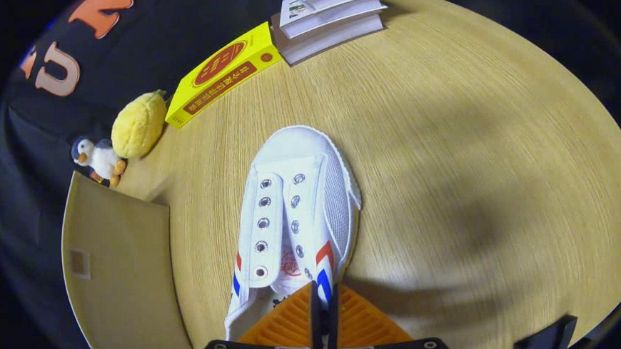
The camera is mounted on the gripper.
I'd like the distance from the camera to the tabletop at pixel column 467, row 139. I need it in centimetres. 15.0 centimetres
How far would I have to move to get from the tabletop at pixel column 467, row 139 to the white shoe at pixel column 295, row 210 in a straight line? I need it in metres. 0.144 metres
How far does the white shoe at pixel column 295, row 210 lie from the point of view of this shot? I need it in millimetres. 160 millimetres
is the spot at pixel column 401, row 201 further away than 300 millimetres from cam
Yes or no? no
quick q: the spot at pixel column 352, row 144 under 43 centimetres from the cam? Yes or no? yes
